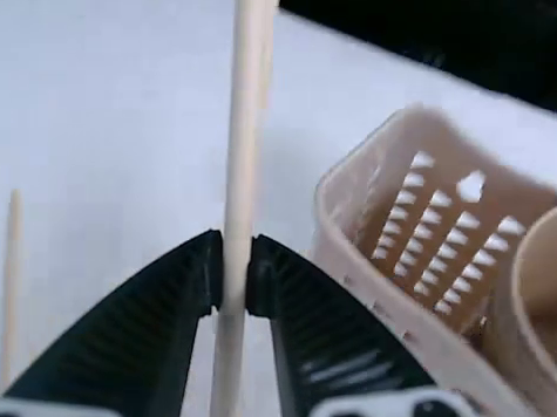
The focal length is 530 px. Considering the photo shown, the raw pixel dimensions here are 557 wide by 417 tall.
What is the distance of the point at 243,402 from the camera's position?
32.1cm

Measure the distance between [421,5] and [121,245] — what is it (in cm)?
44.7

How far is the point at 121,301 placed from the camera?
10.6cm

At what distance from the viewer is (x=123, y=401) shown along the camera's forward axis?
81mm

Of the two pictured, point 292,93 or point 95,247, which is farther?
point 292,93

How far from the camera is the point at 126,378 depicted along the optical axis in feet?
0.282

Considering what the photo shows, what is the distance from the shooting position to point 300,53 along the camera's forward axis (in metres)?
0.477

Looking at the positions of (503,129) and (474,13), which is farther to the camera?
(474,13)

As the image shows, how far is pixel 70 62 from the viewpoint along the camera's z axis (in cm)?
47.0

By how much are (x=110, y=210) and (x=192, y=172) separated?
0.067 m

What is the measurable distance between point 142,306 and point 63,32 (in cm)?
46.3

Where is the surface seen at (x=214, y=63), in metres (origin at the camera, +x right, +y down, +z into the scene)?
(-0.058, -0.130, 0.469)

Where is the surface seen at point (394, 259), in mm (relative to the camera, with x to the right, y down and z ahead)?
(68, 30, 322)

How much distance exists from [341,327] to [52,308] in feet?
0.978

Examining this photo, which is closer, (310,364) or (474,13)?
(310,364)

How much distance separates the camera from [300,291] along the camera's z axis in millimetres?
114

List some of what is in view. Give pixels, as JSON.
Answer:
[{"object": "basket", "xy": [394, 173]}]

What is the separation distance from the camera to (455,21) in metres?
0.607
